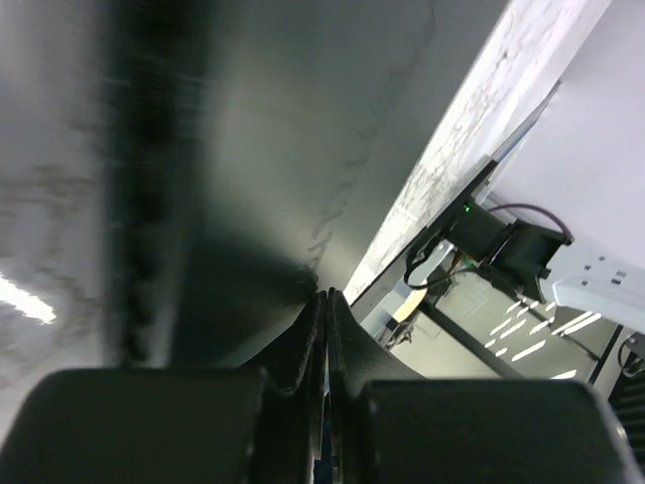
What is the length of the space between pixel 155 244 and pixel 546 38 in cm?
34.4

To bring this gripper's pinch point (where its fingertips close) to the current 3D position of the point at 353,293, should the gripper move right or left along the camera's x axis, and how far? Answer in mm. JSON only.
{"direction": "right", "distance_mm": 25}

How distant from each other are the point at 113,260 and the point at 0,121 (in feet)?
0.134

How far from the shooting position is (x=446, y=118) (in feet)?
0.752

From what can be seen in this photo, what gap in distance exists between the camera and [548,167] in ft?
2.428

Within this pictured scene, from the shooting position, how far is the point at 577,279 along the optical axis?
415 mm

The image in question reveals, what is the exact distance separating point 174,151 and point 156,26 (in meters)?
0.022

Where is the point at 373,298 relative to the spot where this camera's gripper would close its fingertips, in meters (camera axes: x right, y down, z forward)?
(0.054, 0.046, 0.311)

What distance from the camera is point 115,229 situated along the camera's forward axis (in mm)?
83

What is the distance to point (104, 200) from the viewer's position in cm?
7.6

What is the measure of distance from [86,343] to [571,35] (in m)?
0.497

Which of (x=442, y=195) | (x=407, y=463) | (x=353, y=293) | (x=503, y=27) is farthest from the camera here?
(x=442, y=195)

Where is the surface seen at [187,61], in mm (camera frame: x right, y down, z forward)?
(-24, -31, 66)

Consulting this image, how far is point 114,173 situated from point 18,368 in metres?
0.052

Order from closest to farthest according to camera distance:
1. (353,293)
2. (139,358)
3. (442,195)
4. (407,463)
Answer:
(407,463) → (139,358) → (353,293) → (442,195)

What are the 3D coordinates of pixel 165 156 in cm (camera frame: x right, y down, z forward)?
(-3.2, -1.7, 7.7)

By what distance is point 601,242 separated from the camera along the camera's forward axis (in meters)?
0.745

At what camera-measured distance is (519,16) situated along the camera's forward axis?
0.214m

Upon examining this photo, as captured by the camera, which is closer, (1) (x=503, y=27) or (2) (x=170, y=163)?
(2) (x=170, y=163)

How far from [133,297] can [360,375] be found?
63 mm

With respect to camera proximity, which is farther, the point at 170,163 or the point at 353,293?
the point at 353,293

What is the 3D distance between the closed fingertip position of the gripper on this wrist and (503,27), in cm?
16.9

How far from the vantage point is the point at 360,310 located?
1.443 feet

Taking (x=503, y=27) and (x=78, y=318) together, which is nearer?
(x=78, y=318)

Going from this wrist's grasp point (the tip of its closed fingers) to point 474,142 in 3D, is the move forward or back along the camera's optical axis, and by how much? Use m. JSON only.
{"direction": "forward", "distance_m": 0.207}

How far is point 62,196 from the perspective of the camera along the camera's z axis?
68 millimetres

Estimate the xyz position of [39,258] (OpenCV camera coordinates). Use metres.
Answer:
(-0.054, 0.003, 0.073)
